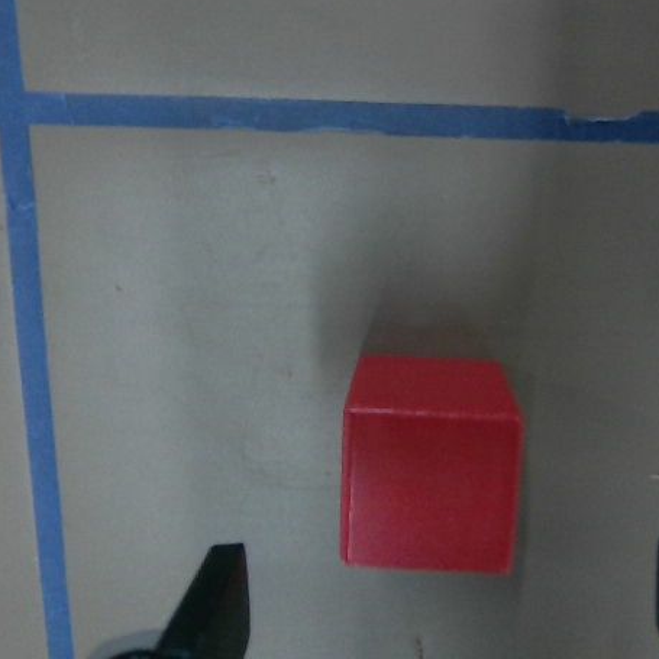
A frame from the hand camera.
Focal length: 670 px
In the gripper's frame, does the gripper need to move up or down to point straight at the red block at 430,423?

It's up in the gripper's frame.

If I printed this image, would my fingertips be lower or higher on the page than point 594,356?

In the image, the fingertips appear lower than point 594,356.

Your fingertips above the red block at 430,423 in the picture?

No.

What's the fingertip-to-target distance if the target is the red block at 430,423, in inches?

Around 1.3 inches, I'd say.

